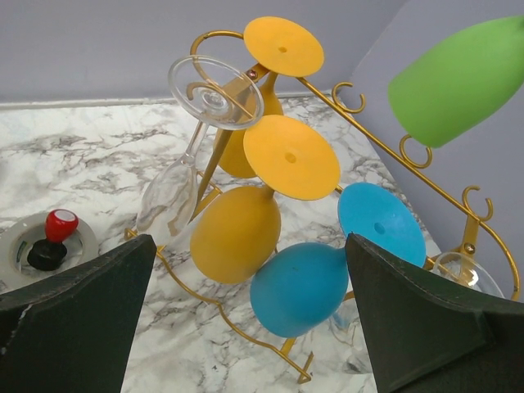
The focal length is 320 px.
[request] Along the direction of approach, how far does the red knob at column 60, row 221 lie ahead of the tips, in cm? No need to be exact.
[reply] 15 centimetres.
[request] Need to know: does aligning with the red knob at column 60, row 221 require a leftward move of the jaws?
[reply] Yes.
